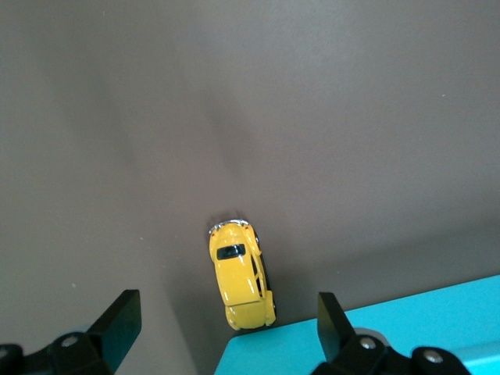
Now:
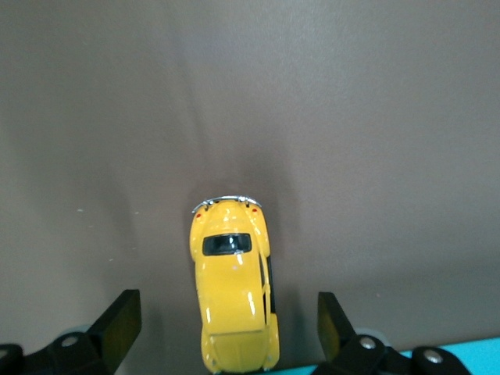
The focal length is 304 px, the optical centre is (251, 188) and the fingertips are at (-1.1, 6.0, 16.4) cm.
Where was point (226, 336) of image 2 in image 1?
[238, 306]
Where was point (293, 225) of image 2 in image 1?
[276, 233]
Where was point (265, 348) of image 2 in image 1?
[264, 311]
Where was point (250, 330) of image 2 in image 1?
[252, 301]
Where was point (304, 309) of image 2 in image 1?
[289, 285]
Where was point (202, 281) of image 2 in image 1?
[220, 275]
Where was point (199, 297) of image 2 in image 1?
[219, 285]
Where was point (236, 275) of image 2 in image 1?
[238, 270]
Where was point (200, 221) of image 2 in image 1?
[214, 238]
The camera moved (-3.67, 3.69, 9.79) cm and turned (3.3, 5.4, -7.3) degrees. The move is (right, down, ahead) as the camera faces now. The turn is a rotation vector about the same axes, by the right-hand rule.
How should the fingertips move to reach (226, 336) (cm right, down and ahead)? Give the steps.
Match in image 1: (238, 306)
Lens distortion: small
Corrected for the turn = (238, 306) rotated by (-3.3, -5.4, 7.3) degrees = (192, 323)
Parallax in x = 192 - 226 = -34 px
Pixels from centre = 192 - 251 = -59 px
Depth = (focal length * move right - pixels from centre * move ahead) / parallax = (304 * (-3.67) - (-59) * 9.79) / (-34) = (-1115.68 - (-577.61)) / (-34) = -538.07 / (-34) = 15.8 cm
Right of the camera = (x - centre x) * depth / focal length = (226 - 251) * 15.8 / 304 = -1.3 cm
Down from the camera = (y - centre y) * depth / focal length = (336 - 188) * 15.8 / 304 = 7.7 cm
From the fingertips = (right, down, depth) - fingertips = (-1.3, 7.7, 15.8) - (-1.1, 6.0, 16.4) = (-0.2, 1.7, -0.6) cm
Between the fingers? maybe
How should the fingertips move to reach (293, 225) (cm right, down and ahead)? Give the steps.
Match in image 1: (276, 233)
Lens distortion: small
Corrected for the turn = (276, 233) rotated by (-3.3, -5.4, 7.3) degrees = (240, 252)
Parallax in x = 240 - 293 = -53 px
Pixels from centre = 240 - 251 = -11 px
Depth = (focal length * move right - pixels from centre * move ahead) / parallax = (304 * (-3.67) - (-11) * 9.79) / (-53) = (-1115.68 - (-107.69)) / (-53) = -1007.99 / (-53) = 19.0 cm
Right of the camera = (x - centre x) * depth / focal length = (293 - 251) * 19.0 / 304 = 2.6 cm
Down from the camera = (y - centre y) * depth / focal length = (225 - 188) * 19.0 / 304 = 2.3 cm
From the fingertips = (right, down, depth) - fingertips = (2.6, 2.3, 19.0) - (-1.1, 6.0, 16.4) = (3.7, -3.7, 2.6) cm
Between the fingers? no
